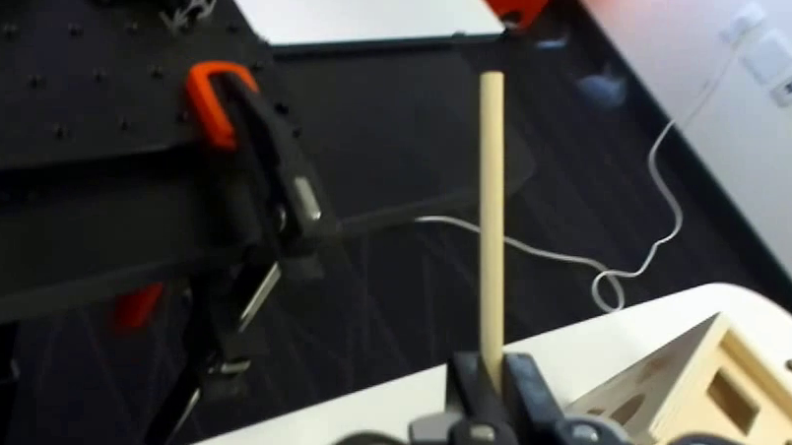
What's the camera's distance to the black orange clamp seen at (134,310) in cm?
43.3
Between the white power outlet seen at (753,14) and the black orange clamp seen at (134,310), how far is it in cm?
294.9
